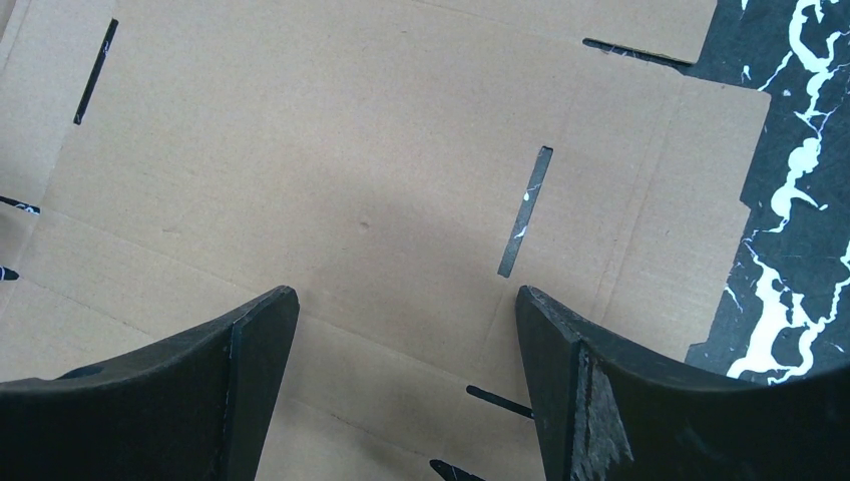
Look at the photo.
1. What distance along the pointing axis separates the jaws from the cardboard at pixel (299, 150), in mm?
57 millimeters
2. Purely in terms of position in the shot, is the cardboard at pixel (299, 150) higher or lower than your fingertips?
higher
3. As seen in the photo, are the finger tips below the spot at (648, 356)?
no
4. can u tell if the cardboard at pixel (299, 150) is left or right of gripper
left
